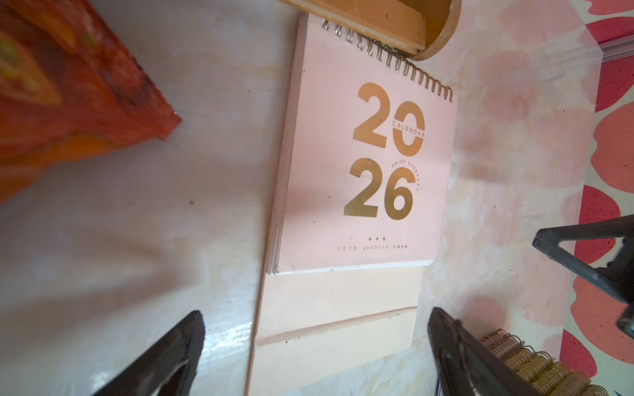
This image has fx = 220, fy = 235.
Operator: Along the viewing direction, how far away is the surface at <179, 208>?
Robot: 10.6 centimetres
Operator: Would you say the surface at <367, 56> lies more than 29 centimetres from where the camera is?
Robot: no
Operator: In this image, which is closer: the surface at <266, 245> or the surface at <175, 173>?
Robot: the surface at <175, 173>
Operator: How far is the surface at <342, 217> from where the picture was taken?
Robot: 14.2 centimetres
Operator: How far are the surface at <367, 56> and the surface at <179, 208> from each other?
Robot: 13.4 centimetres
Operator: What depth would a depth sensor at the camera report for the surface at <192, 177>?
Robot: 10.7 centimetres
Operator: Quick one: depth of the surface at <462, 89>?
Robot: 21.6 centimetres
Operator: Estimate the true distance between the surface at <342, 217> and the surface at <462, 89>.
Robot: 18.3 centimetres
